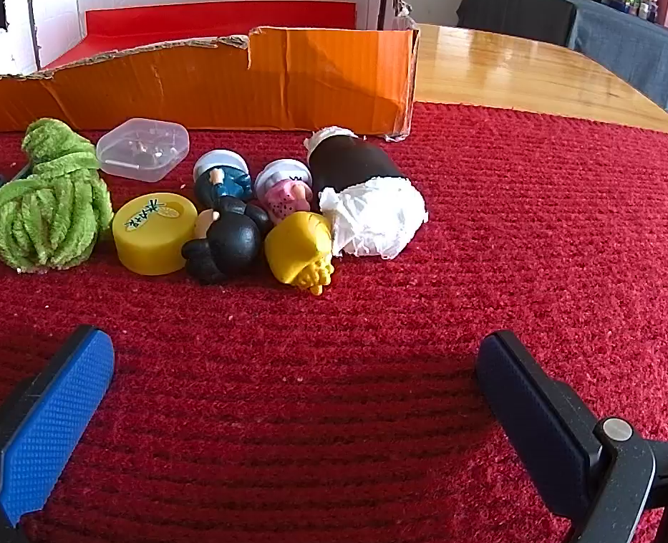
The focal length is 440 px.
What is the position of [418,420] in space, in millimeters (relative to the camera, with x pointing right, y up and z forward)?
(18, -32, 90)

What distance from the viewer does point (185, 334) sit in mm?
101

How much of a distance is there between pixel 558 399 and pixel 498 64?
31.2 centimetres

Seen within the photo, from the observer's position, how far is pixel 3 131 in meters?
0.166

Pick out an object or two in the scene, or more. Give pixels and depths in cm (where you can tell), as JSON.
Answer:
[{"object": "box", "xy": [180, 86], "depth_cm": 15.1}, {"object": "yellow tin", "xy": [150, 231], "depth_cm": 11.2}, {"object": "wooden table", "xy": [532, 66], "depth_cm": 31.7}, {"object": "clear plastic case", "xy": [143, 148]}, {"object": "brown-and-white plush", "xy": [364, 193], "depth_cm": 11.7}]

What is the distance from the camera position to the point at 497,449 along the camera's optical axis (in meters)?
0.086

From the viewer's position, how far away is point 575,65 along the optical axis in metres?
0.350

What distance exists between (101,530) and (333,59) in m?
0.157

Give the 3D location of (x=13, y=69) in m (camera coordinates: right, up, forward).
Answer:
(-0.203, 0.122, 0.205)

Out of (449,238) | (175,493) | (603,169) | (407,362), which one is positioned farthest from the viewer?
(603,169)

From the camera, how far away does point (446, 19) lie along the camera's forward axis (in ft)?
3.543

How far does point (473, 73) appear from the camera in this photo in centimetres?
27.8

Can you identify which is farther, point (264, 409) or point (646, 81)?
point (646, 81)

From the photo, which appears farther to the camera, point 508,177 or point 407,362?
point 508,177

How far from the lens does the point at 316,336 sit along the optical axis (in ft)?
0.343

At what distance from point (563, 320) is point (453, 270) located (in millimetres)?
36

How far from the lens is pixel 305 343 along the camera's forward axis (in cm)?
10.3

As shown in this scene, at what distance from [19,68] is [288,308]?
0.840ft
